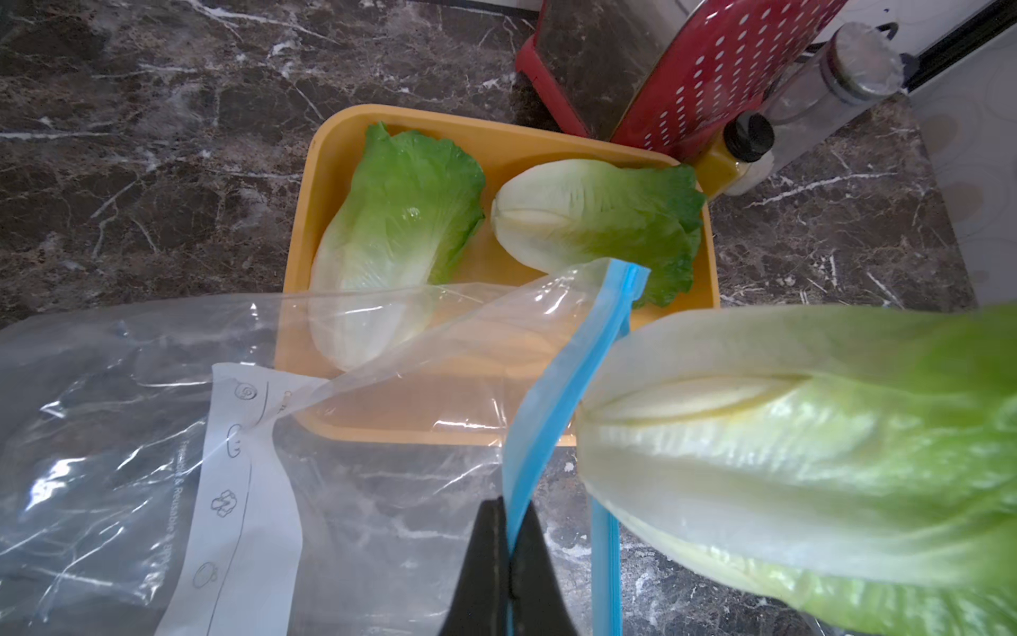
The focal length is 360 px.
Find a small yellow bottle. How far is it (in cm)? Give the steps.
Location: (737, 155)
Edge pixels: (714, 136), (747, 169)
Apparent size = sqrt((747 - 714)^2 + (169 - 136)^2) = 47 px
Real size ≈ 4.2 cm
Distance from the camera = focal length * real size / apparent size = 360 * 4.2 / 47 = 32.2 cm
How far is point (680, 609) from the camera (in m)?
0.33
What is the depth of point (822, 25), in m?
0.34
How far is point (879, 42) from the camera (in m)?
0.30
